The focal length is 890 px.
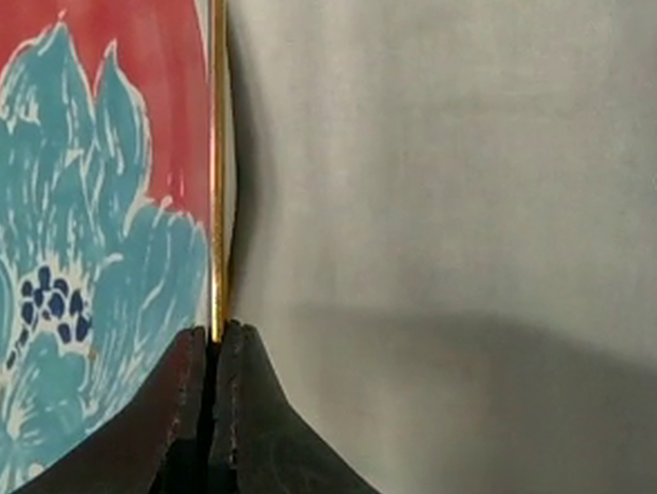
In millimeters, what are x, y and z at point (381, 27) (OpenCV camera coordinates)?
(9, -39, 158)

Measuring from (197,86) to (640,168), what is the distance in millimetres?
88

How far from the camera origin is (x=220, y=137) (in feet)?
0.556

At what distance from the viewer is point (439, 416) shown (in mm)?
164

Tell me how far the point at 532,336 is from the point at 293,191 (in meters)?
0.055

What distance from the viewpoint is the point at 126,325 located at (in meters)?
0.215

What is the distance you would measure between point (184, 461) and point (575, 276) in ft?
0.257

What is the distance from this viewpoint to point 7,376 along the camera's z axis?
25.7 centimetres

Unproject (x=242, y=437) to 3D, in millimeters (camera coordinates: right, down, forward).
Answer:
(-9, 20, 95)

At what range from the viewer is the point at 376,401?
0.567 feet

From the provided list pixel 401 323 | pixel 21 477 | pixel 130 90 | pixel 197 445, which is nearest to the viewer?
pixel 197 445

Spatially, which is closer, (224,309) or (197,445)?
(197,445)

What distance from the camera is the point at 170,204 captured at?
19.6cm

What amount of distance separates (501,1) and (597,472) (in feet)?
0.253

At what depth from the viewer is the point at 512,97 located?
14.5cm

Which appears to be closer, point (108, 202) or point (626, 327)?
point (626, 327)

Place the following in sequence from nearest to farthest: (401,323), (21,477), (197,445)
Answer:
(197,445), (401,323), (21,477)

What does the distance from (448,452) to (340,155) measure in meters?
0.058

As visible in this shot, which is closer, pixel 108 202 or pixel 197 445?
pixel 197 445

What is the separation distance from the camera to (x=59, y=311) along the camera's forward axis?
0.782 feet

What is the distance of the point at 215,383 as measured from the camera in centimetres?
11.5

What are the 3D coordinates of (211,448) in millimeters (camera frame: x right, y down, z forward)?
(-13, 21, 94)

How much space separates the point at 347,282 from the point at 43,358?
0.114 meters
